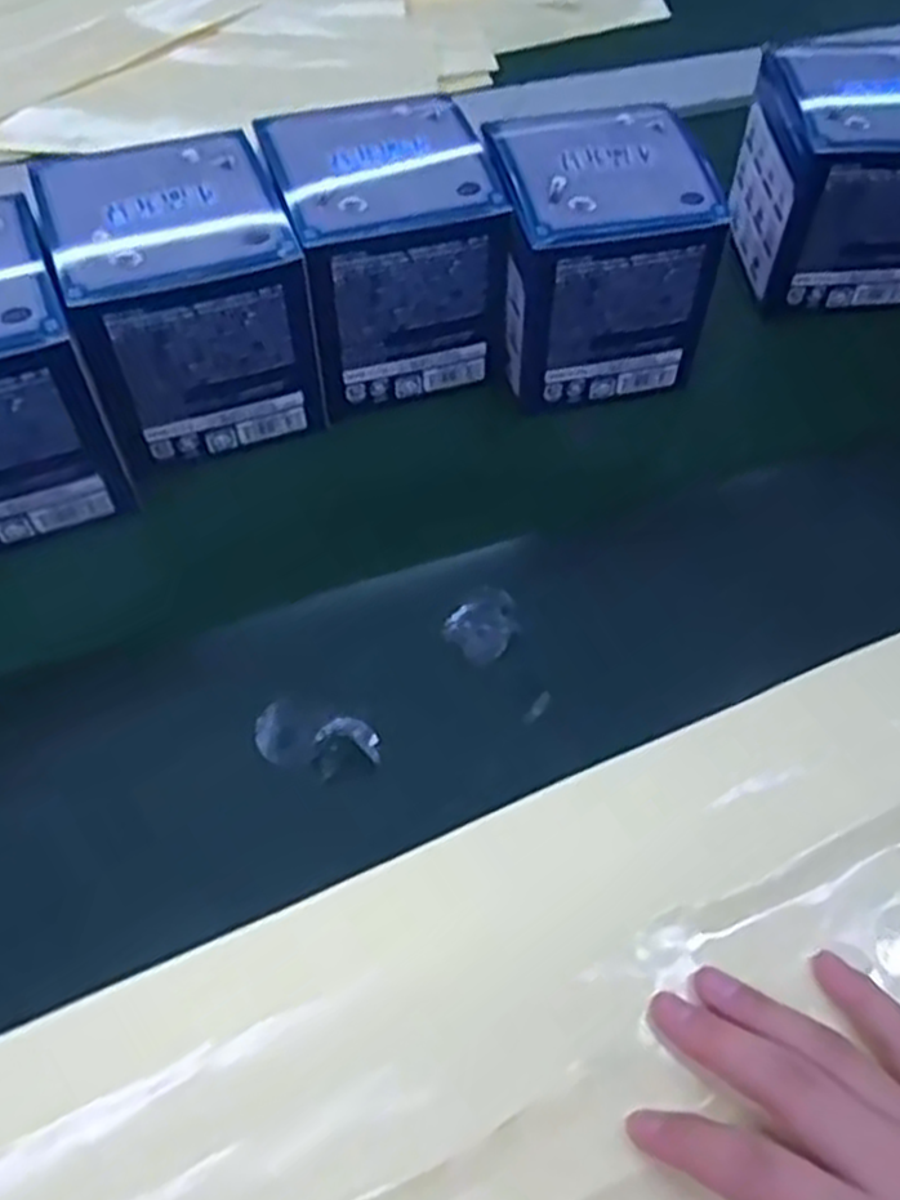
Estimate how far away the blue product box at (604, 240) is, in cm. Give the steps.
Opposite edges: (601, 110), (601, 402)
Real size ≈ 12.3 cm
Size in pixels = 402 − 110 = 292 px
Focal length ≈ 990 px
Distance = focal length × real size / size in pixels = 990 × 12.3 / 292 = 41.7 cm
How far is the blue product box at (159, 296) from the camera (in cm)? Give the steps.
Opposite edges: (155, 144), (207, 457)
Real size ≈ 12.4 cm
Size in pixels = √((207 − 155)² + (457 − 144)²) = 317 px
Distance = focal length × real size / size in pixels = 990 × 12.4 / 317 = 38.7 cm
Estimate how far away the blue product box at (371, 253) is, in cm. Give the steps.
Opposite edges: (367, 103), (448, 392)
Real size ≈ 12.4 cm
Size in pixels = √((448 − 367)² + (392 − 103)²) = 300 px
Distance = focal length × real size / size in pixels = 990 × 12.4 / 300 = 40.9 cm
